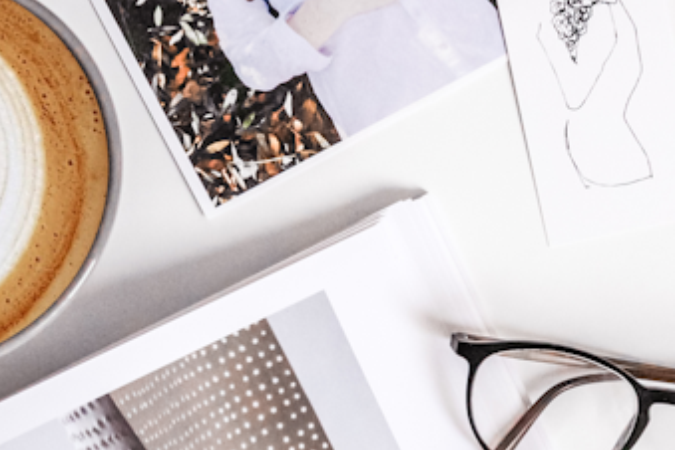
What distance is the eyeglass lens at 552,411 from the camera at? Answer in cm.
46.0 cm

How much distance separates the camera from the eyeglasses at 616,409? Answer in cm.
46.0 cm

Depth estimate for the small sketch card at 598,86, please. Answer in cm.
46.0 cm

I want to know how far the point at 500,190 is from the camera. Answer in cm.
46.0 cm

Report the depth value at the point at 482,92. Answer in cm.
46.0 cm

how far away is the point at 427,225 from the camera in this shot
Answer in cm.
45.4 cm

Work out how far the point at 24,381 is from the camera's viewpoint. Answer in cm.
45.6 cm

